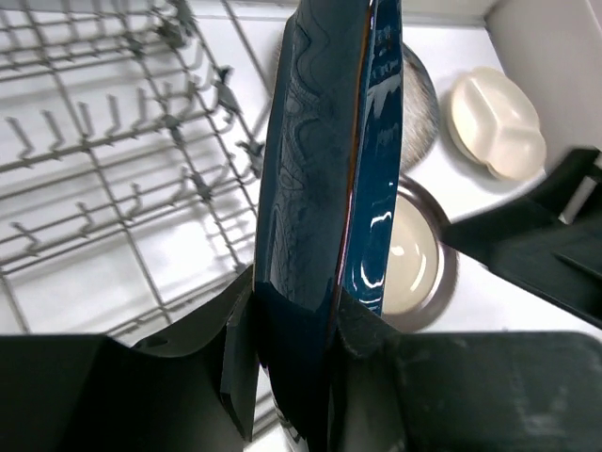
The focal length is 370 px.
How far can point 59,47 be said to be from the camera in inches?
15.94

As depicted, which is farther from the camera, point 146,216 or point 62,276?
point 146,216

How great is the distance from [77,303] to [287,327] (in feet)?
1.12

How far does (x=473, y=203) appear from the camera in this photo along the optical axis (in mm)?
595

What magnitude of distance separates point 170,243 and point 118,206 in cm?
6.6

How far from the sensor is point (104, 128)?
0.40 metres

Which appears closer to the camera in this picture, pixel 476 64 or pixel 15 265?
pixel 15 265

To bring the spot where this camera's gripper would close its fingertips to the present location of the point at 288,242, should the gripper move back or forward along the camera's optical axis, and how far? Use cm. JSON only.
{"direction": "back", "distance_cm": 4.6}

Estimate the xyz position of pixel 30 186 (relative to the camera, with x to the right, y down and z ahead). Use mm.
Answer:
(-274, -44, 366)

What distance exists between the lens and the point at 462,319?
528 millimetres

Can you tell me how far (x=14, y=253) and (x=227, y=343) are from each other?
375mm

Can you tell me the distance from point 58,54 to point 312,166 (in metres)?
0.45

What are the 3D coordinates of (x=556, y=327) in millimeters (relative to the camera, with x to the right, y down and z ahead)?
(413, 157, 596)

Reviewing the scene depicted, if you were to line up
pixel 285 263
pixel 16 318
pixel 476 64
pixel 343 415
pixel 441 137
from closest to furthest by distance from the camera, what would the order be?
pixel 343 415, pixel 285 263, pixel 16 318, pixel 441 137, pixel 476 64

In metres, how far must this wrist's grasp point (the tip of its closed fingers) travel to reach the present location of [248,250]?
0.29

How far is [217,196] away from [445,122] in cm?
41.0

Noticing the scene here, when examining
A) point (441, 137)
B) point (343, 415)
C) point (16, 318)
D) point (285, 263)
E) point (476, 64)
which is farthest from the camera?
point (476, 64)

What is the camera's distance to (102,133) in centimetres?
40.3

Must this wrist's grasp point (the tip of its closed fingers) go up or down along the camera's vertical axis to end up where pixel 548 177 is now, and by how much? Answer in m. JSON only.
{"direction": "up", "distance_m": 0.052}

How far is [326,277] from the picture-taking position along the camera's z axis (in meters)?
0.10

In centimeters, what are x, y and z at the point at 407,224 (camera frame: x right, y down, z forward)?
(14.9, -1.0, 52.9)

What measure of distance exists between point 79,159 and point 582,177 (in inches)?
17.65

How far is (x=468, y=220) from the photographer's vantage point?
23.4 cm

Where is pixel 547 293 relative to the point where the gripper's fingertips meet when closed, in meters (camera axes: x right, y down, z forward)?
(0.128, 0.015, 0.033)

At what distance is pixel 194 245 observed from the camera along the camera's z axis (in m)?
0.42

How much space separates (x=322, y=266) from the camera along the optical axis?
99mm

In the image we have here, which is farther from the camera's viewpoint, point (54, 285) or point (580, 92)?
point (580, 92)
